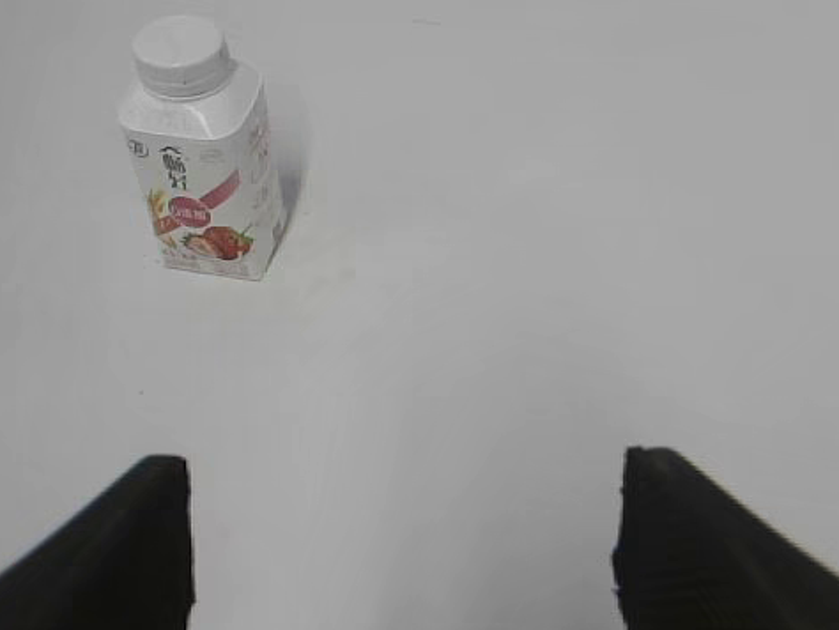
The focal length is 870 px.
The gripper's vertical error to the cap at pixel (181, 53), expressed in its own frame, is 0.030 m up.
With the gripper as reference, the cap at pixel (181, 53) sits to the left.
Along the tool axis, the cap at pixel (181, 53) sits beyond the tool tip by 0.279 m.
